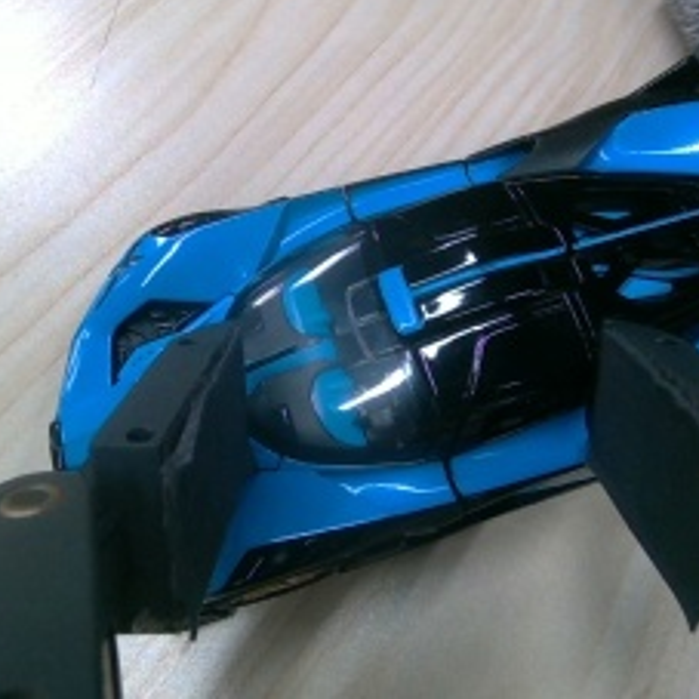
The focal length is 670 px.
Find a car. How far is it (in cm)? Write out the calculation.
Pixel: (694, 214)
Edge pixels: (427, 167), (541, 496)
Size in pixels = sqrt((541 - 427)^2 + (496 - 167)^2) = 348 px
Actual size: about 5.6 cm
Distance = focal length * actual size / size in pixels = 670 * 5.6 / 348 = 10.8 cm
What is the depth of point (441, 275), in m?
0.09
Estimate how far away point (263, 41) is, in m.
0.18
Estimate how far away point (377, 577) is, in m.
0.12
